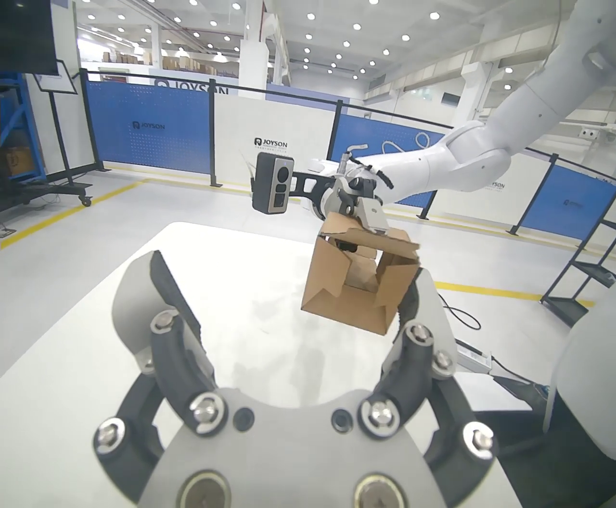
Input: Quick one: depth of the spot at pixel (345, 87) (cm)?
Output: about 548 cm
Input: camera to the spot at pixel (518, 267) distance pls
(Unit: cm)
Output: about 222 cm
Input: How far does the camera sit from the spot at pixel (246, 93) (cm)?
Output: about 284 cm
